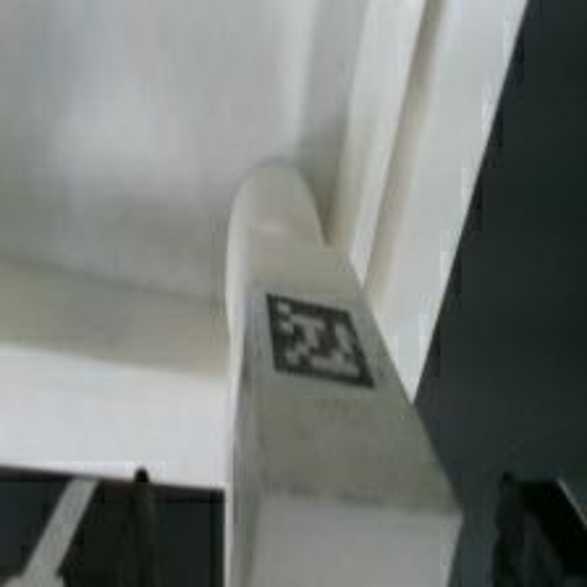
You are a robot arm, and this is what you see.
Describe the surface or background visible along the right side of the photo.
It is a plain, dark grey surface.

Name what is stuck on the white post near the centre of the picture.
A black and white square marker tag

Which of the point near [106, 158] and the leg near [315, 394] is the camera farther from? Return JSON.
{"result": "point near [106, 158]"}

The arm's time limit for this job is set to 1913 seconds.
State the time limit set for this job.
The time limit for this job is 1913 seconds.

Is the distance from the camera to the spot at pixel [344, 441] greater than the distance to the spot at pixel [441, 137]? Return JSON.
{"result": false}

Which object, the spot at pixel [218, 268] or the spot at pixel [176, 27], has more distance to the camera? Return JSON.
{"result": "spot at pixel [218, 268]"}

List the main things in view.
White post, square marker, white panel with raised edges, dark gripper parts

